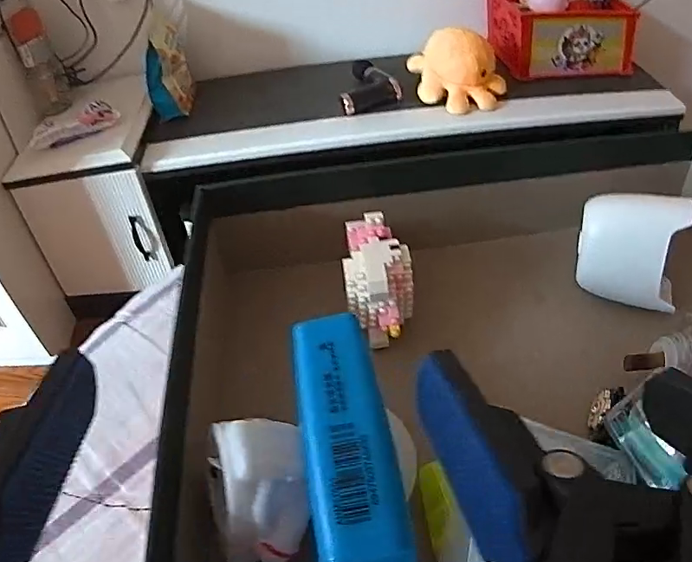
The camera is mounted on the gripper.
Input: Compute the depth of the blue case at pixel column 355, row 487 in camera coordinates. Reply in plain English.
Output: The depth is 0.140 meters.
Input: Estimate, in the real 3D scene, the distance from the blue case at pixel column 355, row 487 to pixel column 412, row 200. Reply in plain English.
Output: Around 0.153 meters, point to point.
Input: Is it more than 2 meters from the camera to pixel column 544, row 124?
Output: No.
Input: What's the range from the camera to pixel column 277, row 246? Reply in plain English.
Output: 0.262 meters from the camera.
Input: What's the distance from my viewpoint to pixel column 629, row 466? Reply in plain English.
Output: Somewhere near 0.166 meters.
